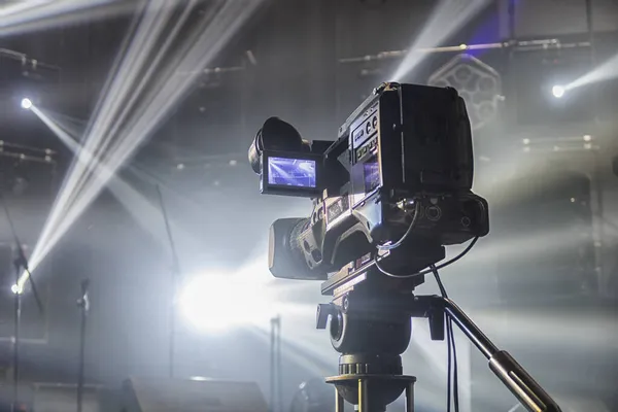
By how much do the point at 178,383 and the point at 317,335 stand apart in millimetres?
1863

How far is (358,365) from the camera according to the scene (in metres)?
1.31

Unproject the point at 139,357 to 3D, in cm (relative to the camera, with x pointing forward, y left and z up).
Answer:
(545, 136, -122)

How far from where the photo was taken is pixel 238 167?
526 centimetres

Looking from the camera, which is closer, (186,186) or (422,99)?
(422,99)

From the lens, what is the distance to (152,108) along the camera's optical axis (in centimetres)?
523

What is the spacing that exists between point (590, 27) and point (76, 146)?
3742 mm

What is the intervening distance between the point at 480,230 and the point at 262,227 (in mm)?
4384

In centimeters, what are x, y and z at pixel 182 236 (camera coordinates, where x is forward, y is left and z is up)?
(555, 103, -25)

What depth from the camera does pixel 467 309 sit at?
4.23 m

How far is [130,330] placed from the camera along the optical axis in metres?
5.46

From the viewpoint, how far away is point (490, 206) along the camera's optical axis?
4.50 m

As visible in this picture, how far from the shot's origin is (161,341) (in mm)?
5469

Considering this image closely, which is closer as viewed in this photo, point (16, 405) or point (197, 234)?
point (16, 405)

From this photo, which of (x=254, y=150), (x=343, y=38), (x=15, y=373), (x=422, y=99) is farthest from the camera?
(x=343, y=38)

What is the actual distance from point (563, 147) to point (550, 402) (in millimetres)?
3706

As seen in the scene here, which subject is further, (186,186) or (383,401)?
(186,186)

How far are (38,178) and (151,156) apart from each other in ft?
2.83

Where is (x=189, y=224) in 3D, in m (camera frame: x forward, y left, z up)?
(5.51, 0.97, -0.15)

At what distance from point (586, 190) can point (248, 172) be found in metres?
2.42

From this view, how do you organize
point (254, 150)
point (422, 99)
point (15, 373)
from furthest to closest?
point (15, 373), point (254, 150), point (422, 99)

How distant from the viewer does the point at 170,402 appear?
134 inches

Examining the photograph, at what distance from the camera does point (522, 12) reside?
4.49 meters
